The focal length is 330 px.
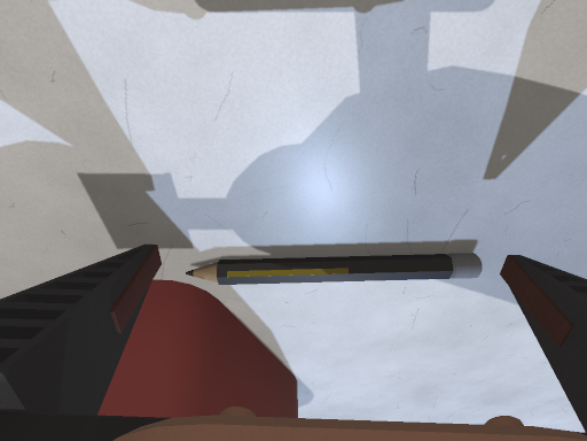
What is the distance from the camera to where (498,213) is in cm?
11.4

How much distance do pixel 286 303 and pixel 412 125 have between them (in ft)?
0.31

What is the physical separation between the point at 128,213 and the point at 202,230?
24mm

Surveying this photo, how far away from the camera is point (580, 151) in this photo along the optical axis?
98 mm

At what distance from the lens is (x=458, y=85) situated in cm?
8.4

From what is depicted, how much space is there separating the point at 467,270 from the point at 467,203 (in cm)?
2.6

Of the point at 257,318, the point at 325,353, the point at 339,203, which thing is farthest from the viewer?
the point at 325,353

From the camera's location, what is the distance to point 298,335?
0.559 feet

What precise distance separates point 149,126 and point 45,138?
0.03 meters

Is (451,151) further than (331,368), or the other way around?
(331,368)

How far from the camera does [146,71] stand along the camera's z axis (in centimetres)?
8.0

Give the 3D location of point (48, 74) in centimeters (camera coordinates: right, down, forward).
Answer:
(-5.8, -3.5, 8.0)

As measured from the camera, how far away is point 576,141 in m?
0.10

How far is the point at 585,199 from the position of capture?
11.1 centimetres

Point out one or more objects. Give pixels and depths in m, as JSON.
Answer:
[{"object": "pencil", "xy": [341, 269], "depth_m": 0.122}]

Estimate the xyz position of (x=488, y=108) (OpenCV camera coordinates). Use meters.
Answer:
(0.051, -0.029, 0.088)

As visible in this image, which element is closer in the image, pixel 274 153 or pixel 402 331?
pixel 274 153

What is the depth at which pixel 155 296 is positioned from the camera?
5.12 inches
